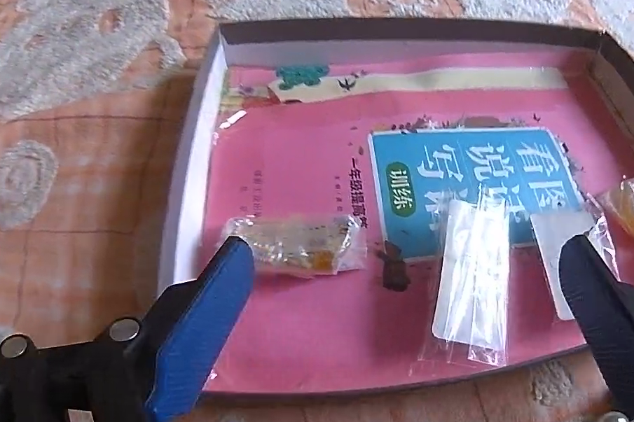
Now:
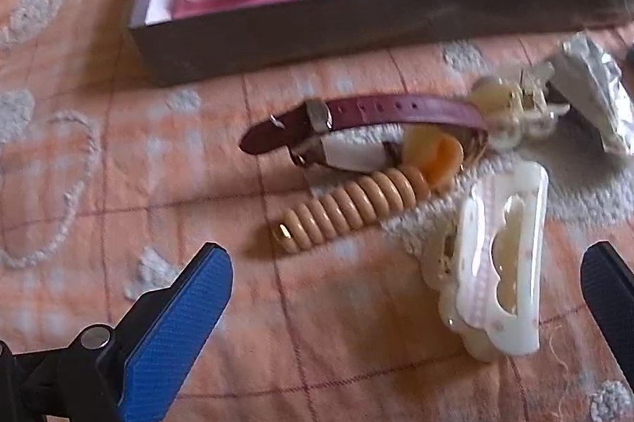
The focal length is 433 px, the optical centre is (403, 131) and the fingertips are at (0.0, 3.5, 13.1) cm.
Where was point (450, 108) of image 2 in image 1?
out of view
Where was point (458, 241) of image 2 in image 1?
out of view
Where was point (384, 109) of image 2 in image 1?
out of view
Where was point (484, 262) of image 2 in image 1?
out of view
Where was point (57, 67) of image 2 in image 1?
[57, 310]
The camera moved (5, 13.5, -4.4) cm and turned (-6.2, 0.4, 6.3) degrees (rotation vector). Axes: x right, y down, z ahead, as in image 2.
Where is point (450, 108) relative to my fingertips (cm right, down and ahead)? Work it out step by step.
Same point in image 1: out of view, so can't triangulate
Estimated depth: about 17.3 cm
Right of the camera = (x - centre x) * depth / focal length = (450 - 403) * 17.3 / 433 = 1.9 cm
Down from the camera = (y - centre y) * depth / focal length = (108 - 131) * 17.3 / 433 = -0.9 cm
From the fingertips = (right, down, depth) - fingertips = (1.9, -0.9, 17.3) - (0.0, 3.5, 13.1) = (1.9, -4.4, 4.2) cm
Between the fingers? no
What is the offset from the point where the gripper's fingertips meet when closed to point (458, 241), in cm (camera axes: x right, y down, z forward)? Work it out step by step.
Same point in image 1: out of view, so can't triangulate
Estimated depth: about 14.3 cm
Right of the camera = (x - centre x) * depth / focal length = (458 - 403) * 14.3 / 433 = 1.8 cm
Down from the camera = (y - centre y) * depth / focal length = (241 - 131) * 14.3 / 433 = 3.6 cm
From the fingertips = (right, down, depth) - fingertips = (1.8, 3.6, 14.3) - (0.0, 3.5, 13.1) = (1.8, 0.1, 1.2) cm
Between the fingers? maybe
